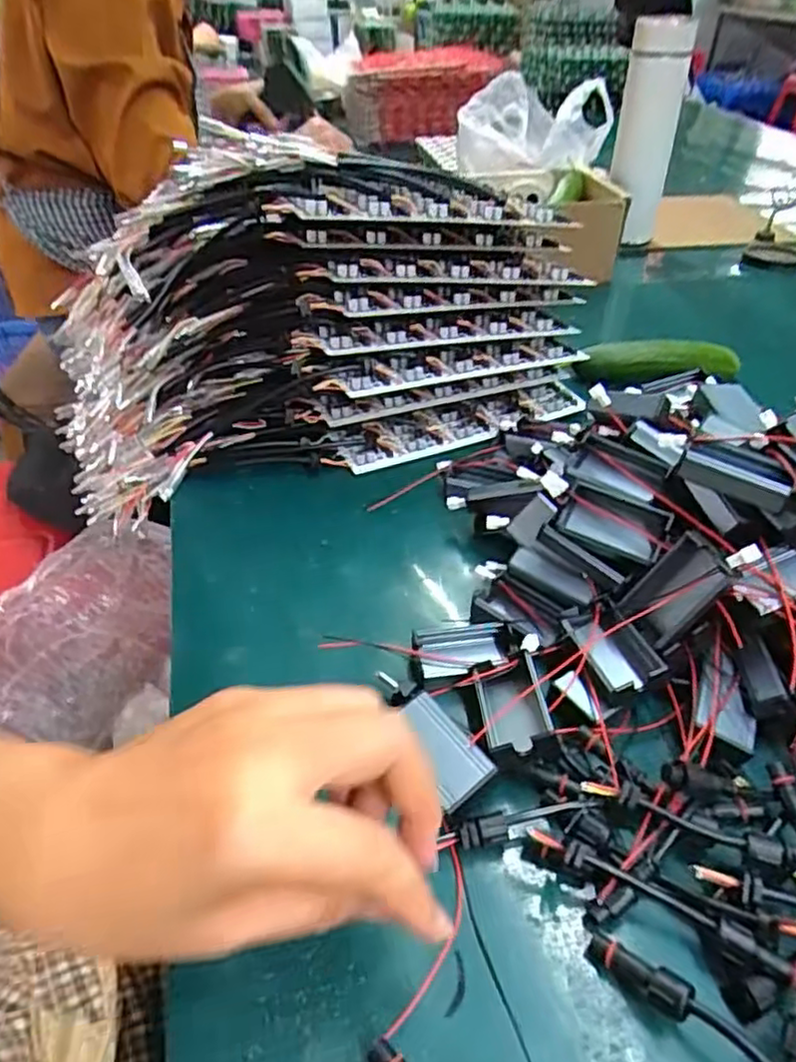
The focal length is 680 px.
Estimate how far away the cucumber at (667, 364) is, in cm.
57.7
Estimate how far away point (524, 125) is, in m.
0.823
